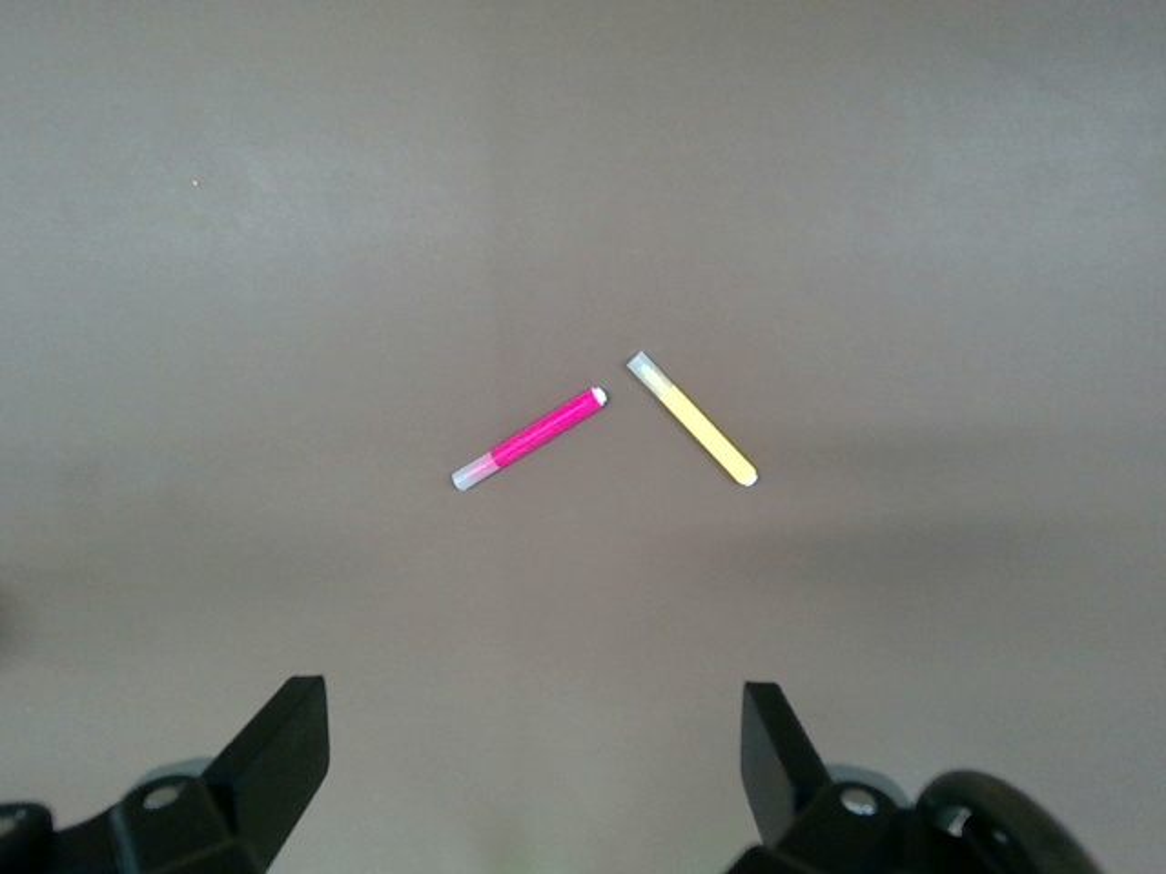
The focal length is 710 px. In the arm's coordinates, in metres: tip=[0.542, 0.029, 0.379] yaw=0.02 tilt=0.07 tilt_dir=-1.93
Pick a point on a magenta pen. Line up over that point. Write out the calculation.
Magenta pen: at (585, 405)
Where the gripper would land: (581, 425)
Offset right in the picture ~ 0.003 m
Offset up in the picture ~ 0.017 m
Picture right, in the arm's axes = (cos(yaw), sin(yaw)) = (cos(0.02), sin(0.02)) = (1.000, 0.020)
Picture up, in the arm's axes = (-sin(yaw), cos(yaw)) = (-0.020, 1.000)
Move = offset right * picture right + offset up * picture up = 0.003 * (1.000, 0.020) + 0.017 * (-0.020, 1.000) = (0.003, 0.017) m
New position = tip + move = (0.542, 0.029) + (0.003, 0.017) = (0.545, 0.046) m
Length of the move = sqrt(0.003**2 + 0.017**2) = 0.017 m
Lined up already (within 0.02 m)? 0.017 < 0.02, so yes
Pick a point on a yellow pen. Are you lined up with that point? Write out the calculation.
Yellow pen: at (642, 365)
Where the gripper would land: (581, 425)
Offset right in the picture ~ 0.046 m
Offset up in the picture ~ 0.046 m
Picture right, in the arm's axes = (cos(yaw), sin(yaw)) = (cos(0.02), sin(0.02)) = (1.000, 0.020)
Picture up, in the arm's axes = (-sin(yaw), cos(yaw)) = (-0.020, 1.000)
Move = offset right * picture right + offset up * picture up = 0.046 * (1.000, 0.020) + 0.046 * (-0.020, 1.000) = (0.045, 0.047) m
New position = tip + move = (0.542, 0.029) + (0.045, 0.047) = (0.587, 0.076) m
Length of the move = sqrt(0.045**2 + 0.047**2) = 0.065 m
Lined up (within 0.02 m)? 0.065 >= 0.02, so no
